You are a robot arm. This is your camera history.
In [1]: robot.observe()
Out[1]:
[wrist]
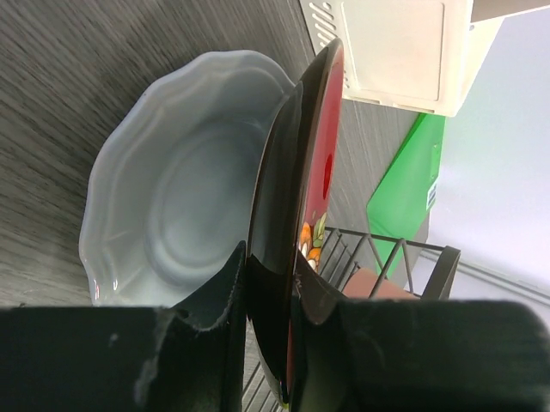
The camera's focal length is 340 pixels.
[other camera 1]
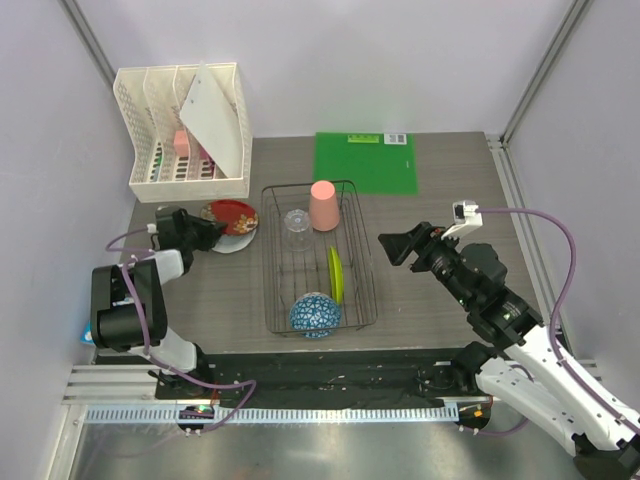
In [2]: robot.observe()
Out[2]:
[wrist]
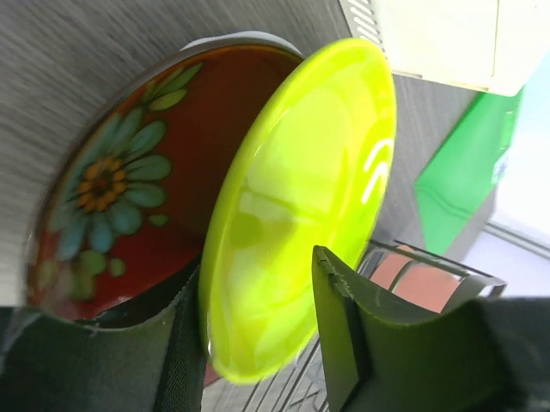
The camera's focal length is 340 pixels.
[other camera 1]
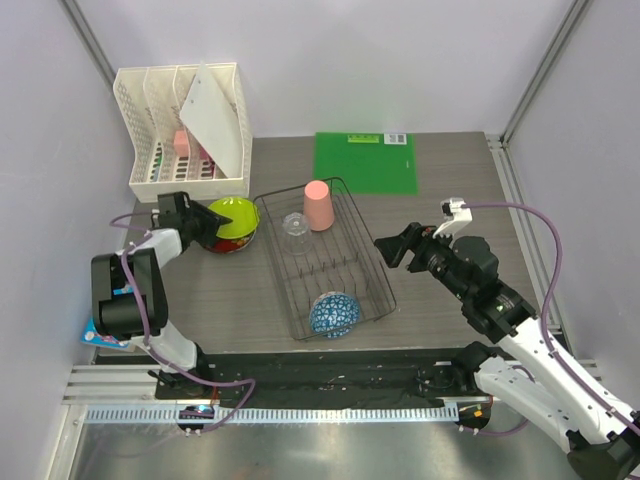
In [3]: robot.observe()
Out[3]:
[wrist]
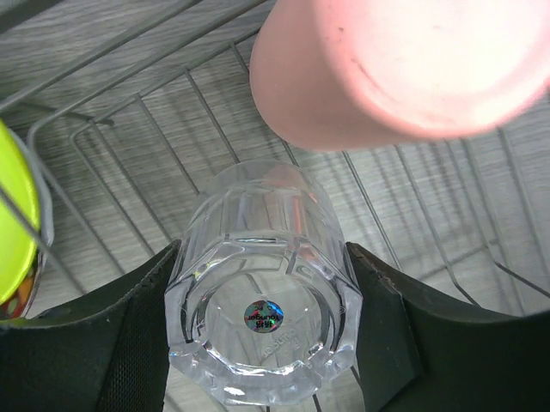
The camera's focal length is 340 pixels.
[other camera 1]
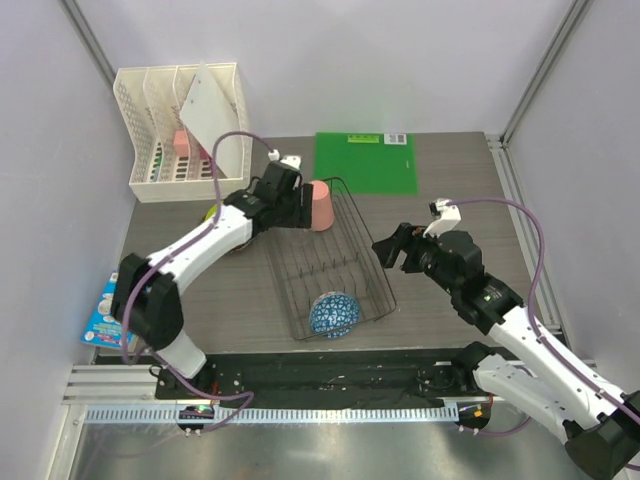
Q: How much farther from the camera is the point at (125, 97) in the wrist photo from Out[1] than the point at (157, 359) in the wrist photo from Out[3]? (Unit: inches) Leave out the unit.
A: 1.1
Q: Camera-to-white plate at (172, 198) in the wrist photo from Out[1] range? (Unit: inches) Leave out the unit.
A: 6.4
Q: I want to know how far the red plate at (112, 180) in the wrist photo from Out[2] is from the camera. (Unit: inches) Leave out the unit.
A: 4.1
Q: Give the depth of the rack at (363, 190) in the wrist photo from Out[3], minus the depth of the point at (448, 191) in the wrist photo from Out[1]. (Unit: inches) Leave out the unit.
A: -18.6
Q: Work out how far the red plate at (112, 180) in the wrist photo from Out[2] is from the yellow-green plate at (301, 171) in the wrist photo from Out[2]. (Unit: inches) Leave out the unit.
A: 3.1
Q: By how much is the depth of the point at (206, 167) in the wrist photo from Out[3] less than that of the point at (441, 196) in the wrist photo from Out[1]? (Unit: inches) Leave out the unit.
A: 20.2
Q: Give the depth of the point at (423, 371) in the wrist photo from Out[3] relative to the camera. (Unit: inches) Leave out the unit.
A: 2.7
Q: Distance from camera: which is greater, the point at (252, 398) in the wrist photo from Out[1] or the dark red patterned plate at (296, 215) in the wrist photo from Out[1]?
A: point at (252, 398) in the wrist photo from Out[1]
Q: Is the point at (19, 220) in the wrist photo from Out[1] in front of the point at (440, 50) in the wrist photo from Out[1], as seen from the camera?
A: Yes.
